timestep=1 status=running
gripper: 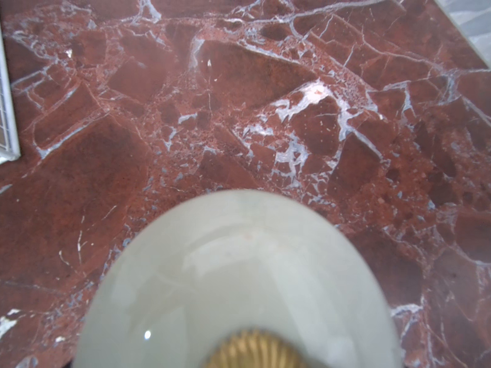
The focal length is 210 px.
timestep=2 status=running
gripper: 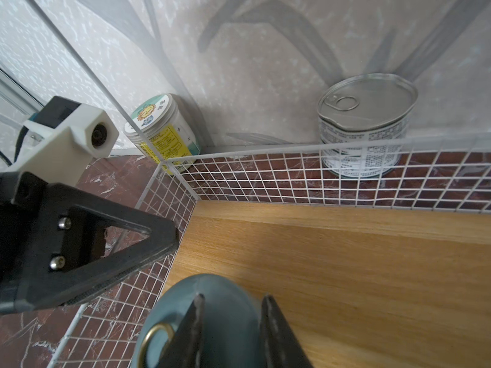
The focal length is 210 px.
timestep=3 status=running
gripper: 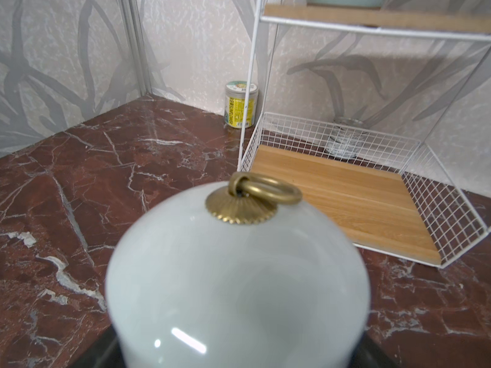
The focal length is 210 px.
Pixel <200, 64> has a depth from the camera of 56.6 cm.
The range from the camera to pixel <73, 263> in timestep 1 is 11.1 cm.
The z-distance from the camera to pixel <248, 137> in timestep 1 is 15.0 cm.
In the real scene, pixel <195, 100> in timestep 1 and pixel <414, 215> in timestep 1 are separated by 17.4 cm, point to point.
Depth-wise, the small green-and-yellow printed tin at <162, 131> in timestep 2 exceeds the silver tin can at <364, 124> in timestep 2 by 9.5 cm.
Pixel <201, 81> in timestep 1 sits 15.7 cm from the camera.
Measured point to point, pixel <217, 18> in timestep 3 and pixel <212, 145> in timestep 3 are 28.6 cm apart.
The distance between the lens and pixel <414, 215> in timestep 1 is 15.4 cm.
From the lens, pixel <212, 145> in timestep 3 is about 47.0 cm away.
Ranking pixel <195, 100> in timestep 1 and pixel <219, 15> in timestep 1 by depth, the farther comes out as pixel <219, 15> in timestep 1.
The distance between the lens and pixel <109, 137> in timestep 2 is 17.7 cm.
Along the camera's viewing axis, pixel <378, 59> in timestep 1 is 19.2 cm out.
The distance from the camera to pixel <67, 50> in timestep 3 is 45.9 cm.
